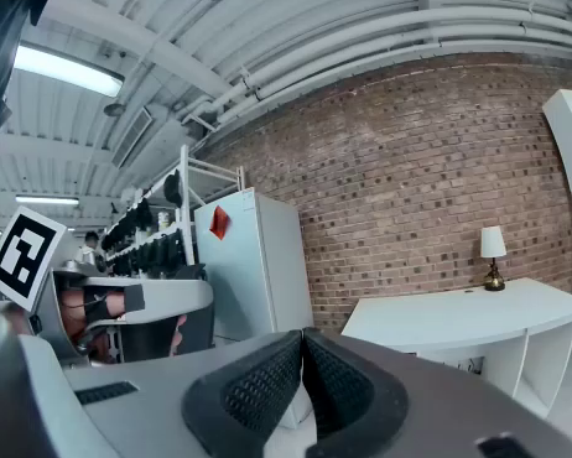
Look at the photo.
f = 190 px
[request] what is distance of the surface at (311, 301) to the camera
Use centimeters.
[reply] 143.4 centimeters
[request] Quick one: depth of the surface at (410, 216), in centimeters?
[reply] 108.4 centimeters
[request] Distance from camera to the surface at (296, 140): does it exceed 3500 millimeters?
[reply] no
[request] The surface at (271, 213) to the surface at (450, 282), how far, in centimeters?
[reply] 125.3 centimeters
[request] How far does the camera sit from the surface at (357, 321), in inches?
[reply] 35.6 inches
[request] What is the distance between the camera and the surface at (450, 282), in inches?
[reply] 36.7 inches
